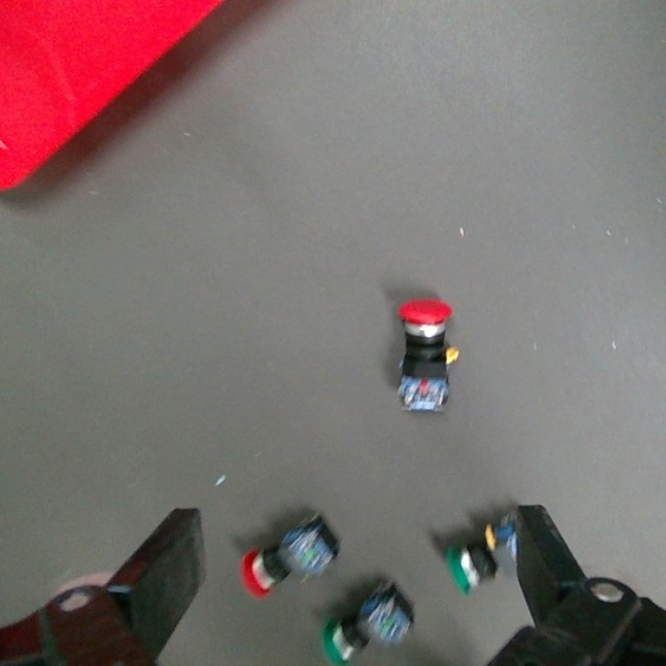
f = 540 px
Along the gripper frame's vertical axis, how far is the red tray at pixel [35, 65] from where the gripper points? 23.6 centimeters up.
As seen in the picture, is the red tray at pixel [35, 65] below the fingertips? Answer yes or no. No.
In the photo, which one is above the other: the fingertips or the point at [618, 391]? The point at [618, 391].
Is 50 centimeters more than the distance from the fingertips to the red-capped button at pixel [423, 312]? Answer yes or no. Yes.
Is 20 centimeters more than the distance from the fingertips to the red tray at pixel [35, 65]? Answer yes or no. No.
